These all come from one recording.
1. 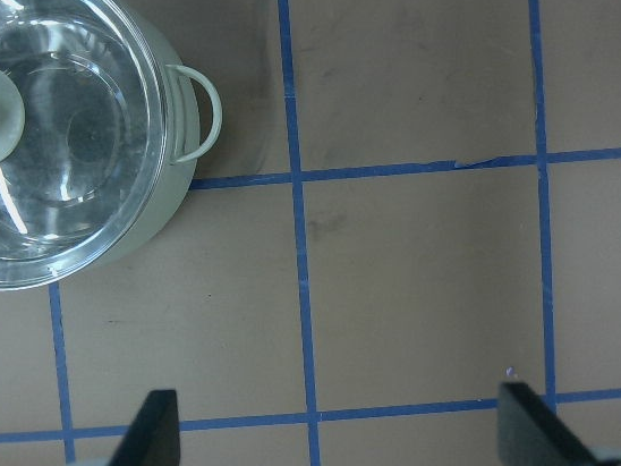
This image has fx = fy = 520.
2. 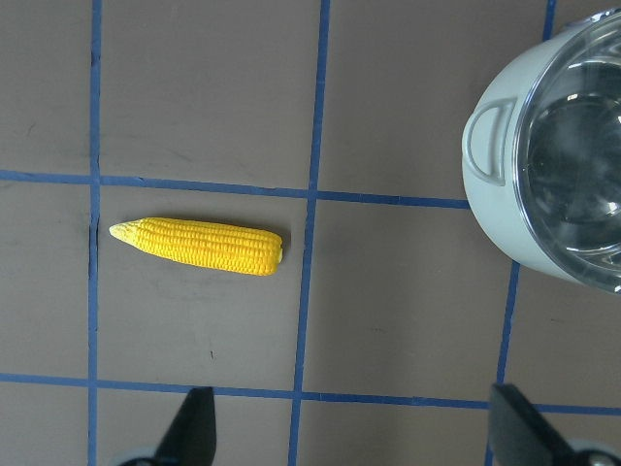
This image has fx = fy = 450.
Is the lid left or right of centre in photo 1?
left
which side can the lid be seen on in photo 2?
right
